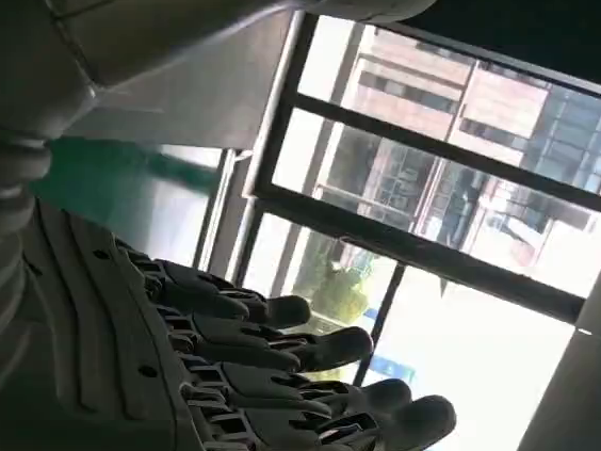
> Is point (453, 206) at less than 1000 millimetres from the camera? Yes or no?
No
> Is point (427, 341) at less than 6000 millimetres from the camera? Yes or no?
Yes
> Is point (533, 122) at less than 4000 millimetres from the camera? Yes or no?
Yes
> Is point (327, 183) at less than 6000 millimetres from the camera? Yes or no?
Yes
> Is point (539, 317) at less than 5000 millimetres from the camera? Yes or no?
Yes
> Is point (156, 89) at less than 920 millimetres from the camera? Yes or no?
Yes
